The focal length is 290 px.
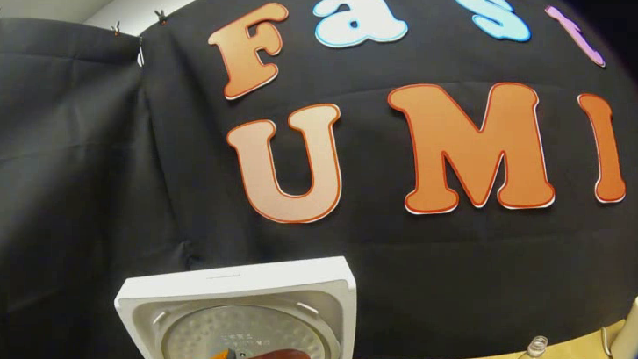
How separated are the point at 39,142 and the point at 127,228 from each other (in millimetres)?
394

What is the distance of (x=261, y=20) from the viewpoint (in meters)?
0.721

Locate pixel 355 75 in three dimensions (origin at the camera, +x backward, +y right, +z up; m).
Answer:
(-0.642, 0.101, 0.285)

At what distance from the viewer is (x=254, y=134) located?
0.744m

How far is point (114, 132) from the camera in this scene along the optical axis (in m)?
0.698

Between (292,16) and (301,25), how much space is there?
0.052 metres

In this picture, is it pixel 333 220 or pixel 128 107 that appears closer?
pixel 333 220

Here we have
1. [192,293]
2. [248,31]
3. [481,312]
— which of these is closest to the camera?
[192,293]

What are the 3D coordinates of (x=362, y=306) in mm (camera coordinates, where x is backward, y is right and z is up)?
(-647, 127, -355)

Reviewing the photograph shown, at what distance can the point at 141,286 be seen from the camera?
19.5 centimetres

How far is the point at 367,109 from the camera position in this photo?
2.086ft

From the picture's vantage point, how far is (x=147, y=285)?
0.195m

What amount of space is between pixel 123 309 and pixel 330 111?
0.611 metres

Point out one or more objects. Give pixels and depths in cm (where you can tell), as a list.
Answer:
- white appliance [630,336]
- lid [240,318]: 21.4 cm

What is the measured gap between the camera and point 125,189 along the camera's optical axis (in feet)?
2.271

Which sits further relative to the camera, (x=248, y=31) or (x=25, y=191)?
(x=248, y=31)

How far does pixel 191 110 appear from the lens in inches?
33.07

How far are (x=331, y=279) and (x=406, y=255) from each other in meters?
0.468
